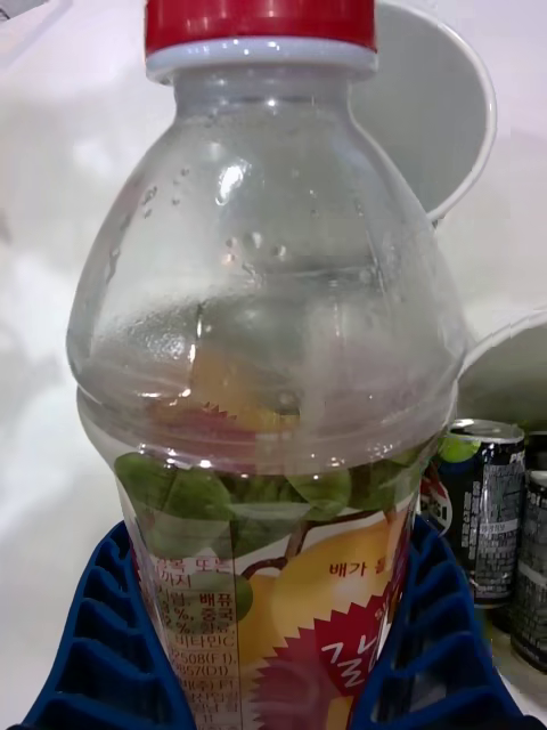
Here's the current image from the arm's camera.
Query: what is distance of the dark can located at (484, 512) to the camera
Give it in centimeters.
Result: approx. 26.1 centimeters
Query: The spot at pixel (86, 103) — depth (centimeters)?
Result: approx. 60.8 centimeters
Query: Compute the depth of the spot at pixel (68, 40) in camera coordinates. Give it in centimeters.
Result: approx. 64.5 centimeters
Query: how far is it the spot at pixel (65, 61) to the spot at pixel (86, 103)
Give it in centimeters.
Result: approx. 9.0 centimeters
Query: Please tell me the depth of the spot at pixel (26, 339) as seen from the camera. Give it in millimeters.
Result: approx. 510 millimeters
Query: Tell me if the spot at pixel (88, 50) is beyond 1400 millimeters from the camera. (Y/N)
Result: N
